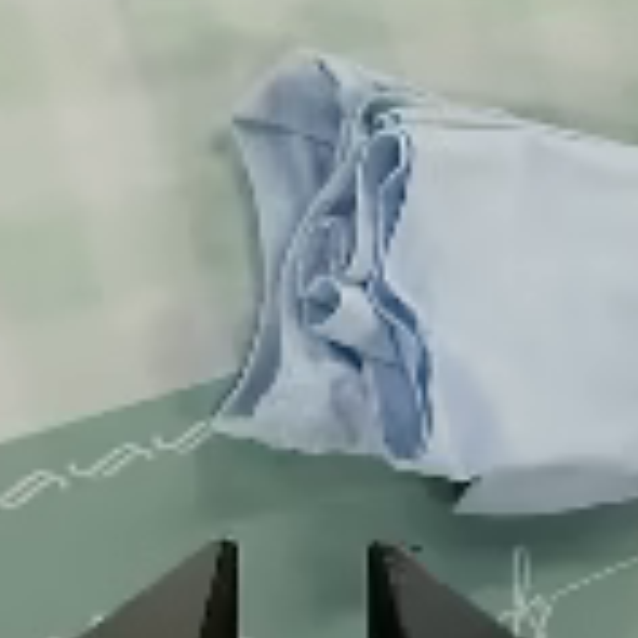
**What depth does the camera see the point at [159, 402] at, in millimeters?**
487

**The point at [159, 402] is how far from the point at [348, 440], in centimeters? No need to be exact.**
8

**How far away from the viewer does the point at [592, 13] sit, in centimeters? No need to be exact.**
61

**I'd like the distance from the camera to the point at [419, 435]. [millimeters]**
529

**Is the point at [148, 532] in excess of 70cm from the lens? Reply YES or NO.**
NO

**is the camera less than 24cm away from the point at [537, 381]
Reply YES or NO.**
NO

